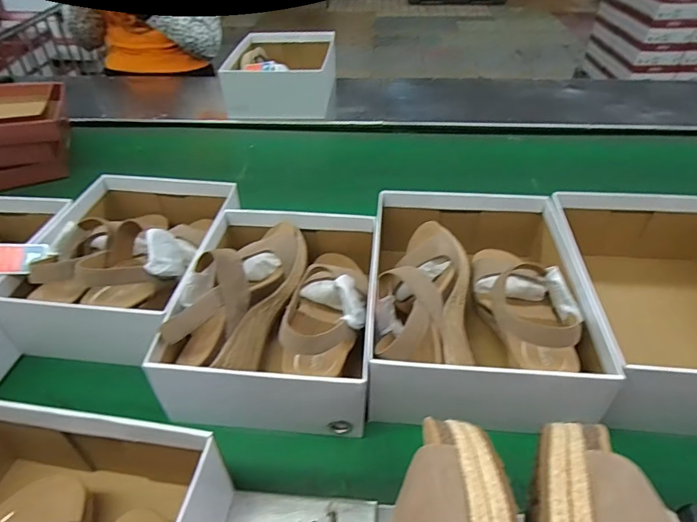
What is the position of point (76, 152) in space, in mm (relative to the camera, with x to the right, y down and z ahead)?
(-591, -235, 981)

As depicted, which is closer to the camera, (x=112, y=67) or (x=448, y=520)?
(x=448, y=520)

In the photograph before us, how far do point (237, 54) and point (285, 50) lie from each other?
0.136 meters

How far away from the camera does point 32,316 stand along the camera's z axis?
56.5cm

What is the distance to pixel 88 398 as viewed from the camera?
61.2 cm

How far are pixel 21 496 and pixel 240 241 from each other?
0.371 meters

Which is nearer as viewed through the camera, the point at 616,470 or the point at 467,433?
the point at 616,470

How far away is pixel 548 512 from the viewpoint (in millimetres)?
223

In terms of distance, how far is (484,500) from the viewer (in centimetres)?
23.2

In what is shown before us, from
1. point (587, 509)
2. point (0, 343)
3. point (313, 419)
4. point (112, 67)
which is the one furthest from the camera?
point (112, 67)

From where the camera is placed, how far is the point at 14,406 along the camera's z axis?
376mm

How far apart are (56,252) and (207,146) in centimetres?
51.9

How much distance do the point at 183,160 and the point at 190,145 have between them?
79 millimetres

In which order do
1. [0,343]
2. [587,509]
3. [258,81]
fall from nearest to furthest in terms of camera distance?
[587,509] → [0,343] → [258,81]

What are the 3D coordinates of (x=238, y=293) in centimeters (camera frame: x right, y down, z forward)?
(-12.1, 3.6, 49.5)

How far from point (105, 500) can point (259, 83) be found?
874 mm

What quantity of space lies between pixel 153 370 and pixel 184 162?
625 millimetres

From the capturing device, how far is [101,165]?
0.938m

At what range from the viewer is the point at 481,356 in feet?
1.853

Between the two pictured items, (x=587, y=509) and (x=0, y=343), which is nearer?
(x=587, y=509)

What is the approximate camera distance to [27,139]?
83.3 centimetres

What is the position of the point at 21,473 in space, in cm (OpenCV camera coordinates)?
(-33.1, 21.5, 45.8)

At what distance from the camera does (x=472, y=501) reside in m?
0.231
